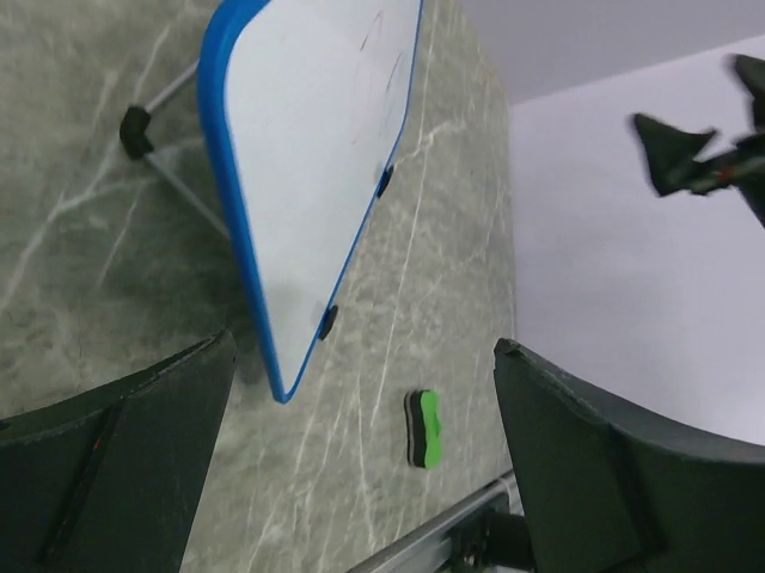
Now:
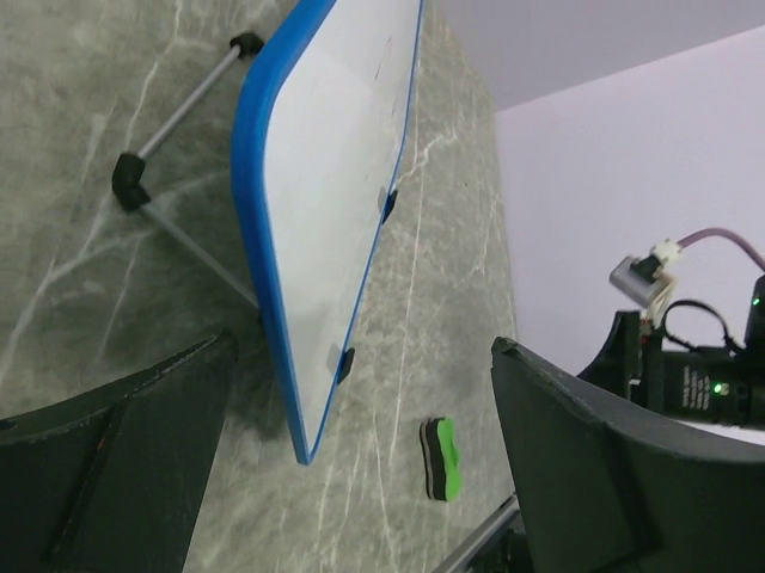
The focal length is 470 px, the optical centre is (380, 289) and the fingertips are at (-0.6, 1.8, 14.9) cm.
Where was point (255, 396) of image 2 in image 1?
[242, 342]
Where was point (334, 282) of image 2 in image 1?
[318, 246]
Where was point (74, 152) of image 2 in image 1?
[87, 100]
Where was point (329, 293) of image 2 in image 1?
[313, 257]
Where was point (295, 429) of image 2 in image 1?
[272, 374]
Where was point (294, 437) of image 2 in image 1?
[271, 381]
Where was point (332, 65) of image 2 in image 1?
[309, 17]
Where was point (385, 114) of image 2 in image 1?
[378, 82]
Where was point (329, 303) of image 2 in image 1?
[313, 266]
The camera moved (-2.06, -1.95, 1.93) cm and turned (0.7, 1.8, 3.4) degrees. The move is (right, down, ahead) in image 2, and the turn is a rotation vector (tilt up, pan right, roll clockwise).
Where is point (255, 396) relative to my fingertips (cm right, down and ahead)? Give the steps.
Same point in image 1: (242, 342)
Lens distortion: small
Without the rotation = (242, 342) rotated by (-0.7, -1.8, -3.4) degrees = (229, 357)
Parallax in y = 357 - 396 = -39 px
Pixels from centre = 357 - 289 = 68 px
Depth = (focal length * move down - pixels from centre * move ahead) / parallax = (470 * (-1.95) - 68 * 1.93) / (-39) = (-916.5 - 131.24) / (-39) = -1047.74 / (-39) = 26.9 cm
Right of the camera = (x - centre x) * depth / focal length = (255 - 380) * 26.9 / 470 = -7.2 cm
Down from the camera = (y - centre y) * depth / focal length = (396 - 289) * 26.9 / 470 = 6.1 cm
Offset = (right, down, depth) - fingertips = (-7.2, 6.1, 26.9) - (-0.6, 1.8, 14.9) = (-6.6, 4.3, 12.0) cm
If I closed now, would that point be between the fingertips? no
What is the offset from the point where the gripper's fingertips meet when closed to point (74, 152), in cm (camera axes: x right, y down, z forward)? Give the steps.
Same point in image 1: (87, 100)
Lens distortion: small
Without the rotation = (87, 100) rotated by (-0.7, -1.8, -3.4) degrees = (57, 121)
Parallax in y = 121 - 152 = -31 px
Pixels from centre = 121 - 289 = -168 px
Depth = (focal length * move down - pixels from centre * move ahead) / parallax = (470 * (-1.95) - (-168) * 1.93) / (-31) = (-916.5 - (-324.24)) / (-31) = -592.26 / (-31) = 19.1 cm
Right of the camera: about -12.6 cm
Down from the camera: about -5.7 cm
Offset = (right, down, depth) - fingertips = (-12.6, -5.7, 19.1) - (-0.6, 1.8, 14.9) = (-12.0, -7.5, 4.2) cm
If I closed now, would that point be between the fingertips? no
